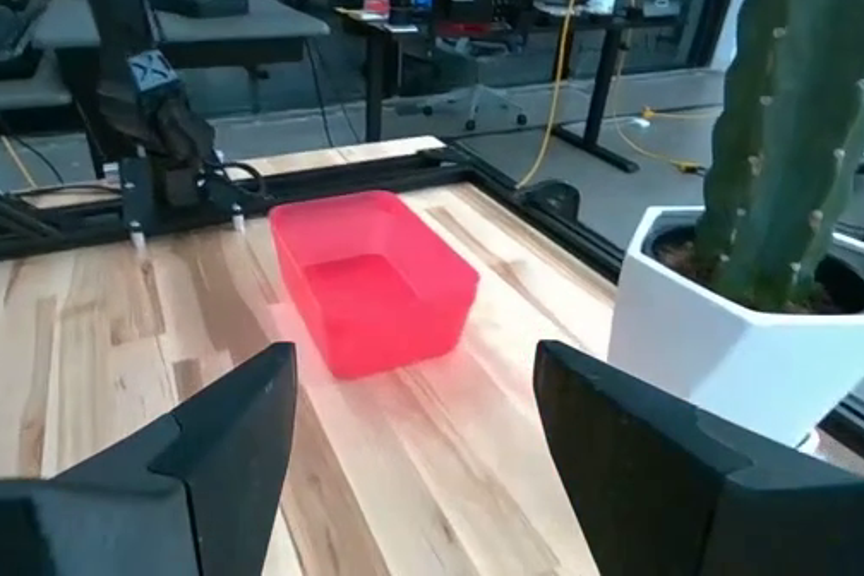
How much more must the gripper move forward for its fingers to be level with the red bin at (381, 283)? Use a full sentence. The fingertips would draw even with the red bin at (381, 283) after a forward move of 39.4 cm.
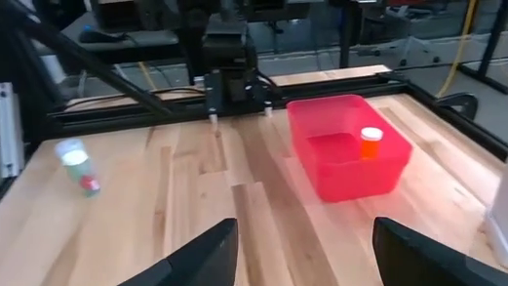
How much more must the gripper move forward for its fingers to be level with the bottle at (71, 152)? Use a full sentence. The fingertips would draw even with the bottle at (71, 152) after a forward move of 29.9 cm.
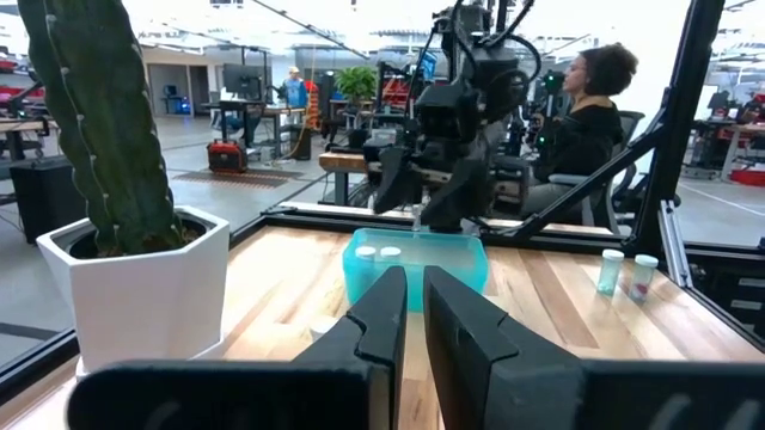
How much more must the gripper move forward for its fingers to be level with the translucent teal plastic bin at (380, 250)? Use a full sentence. The fingertips would draw even with the translucent teal plastic bin at (380, 250) after a forward move of 38.7 cm.
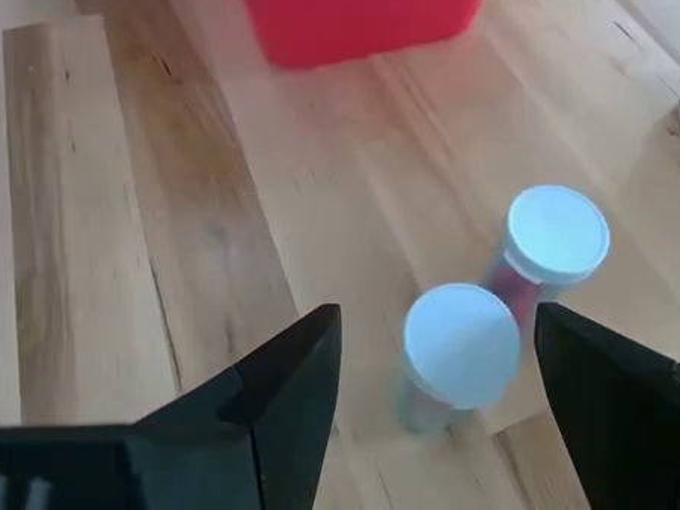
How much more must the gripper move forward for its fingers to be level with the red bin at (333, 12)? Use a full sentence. The fingertips would draw even with the red bin at (333, 12) after a forward move of 13.1 cm.
